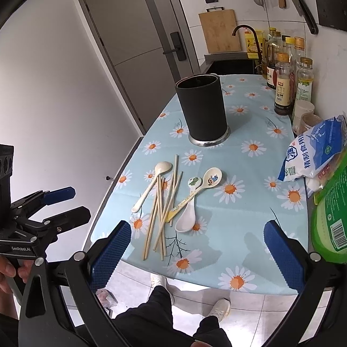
(1) Width across the dark cylindrical holder @ [202, 106], please. (in cm) Number only.
Solution: 10.2
(2) Which is nearest the camera out of the dark cylindrical holder @ [202, 106] and the cream spoon @ [163, 167]?
Solution: dark cylindrical holder
(3) Which of the cartoon-printed spoon @ [213, 179] and the white soup spoon @ [186, 219] is at the greater distance from the camera?
Solution: cartoon-printed spoon
